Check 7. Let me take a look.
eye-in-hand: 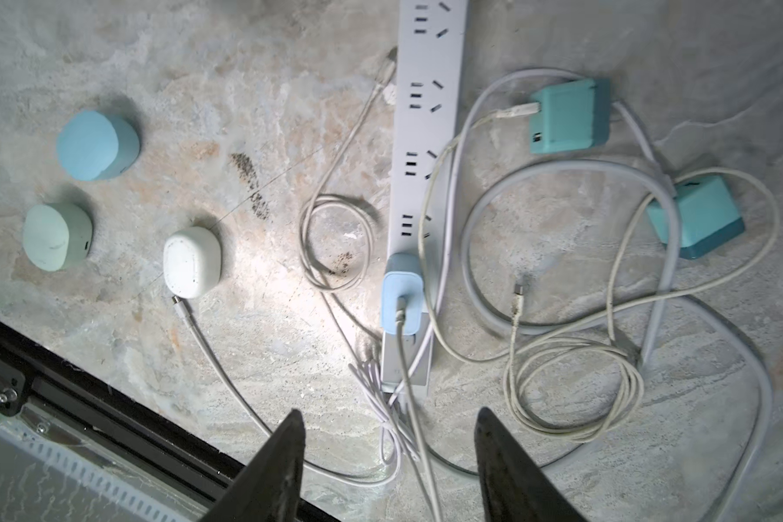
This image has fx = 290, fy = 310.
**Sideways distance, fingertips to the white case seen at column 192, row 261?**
left: 16.7 centimeters

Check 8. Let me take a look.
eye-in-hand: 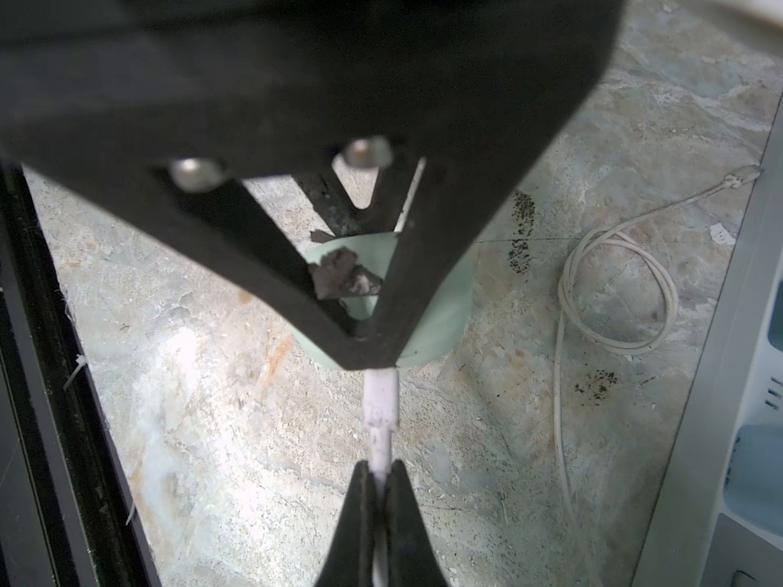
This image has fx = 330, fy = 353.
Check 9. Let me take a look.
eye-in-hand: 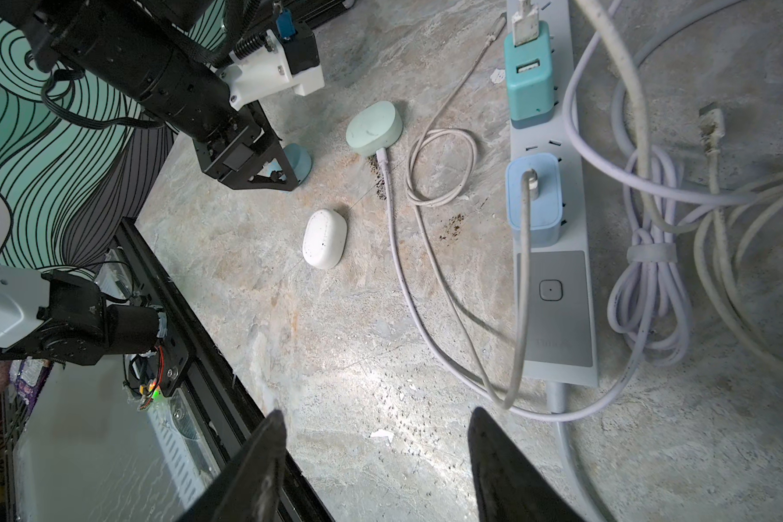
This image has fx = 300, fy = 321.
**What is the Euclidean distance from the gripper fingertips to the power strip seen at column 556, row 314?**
14.6 centimeters

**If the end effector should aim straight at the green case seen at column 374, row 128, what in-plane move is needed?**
right: 0.1 centimeters; up: 6.2 centimeters

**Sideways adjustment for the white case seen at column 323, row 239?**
left: 4.9 centimeters

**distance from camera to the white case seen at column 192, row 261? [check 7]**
25.1 centimeters

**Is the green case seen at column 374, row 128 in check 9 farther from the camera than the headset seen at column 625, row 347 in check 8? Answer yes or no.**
yes

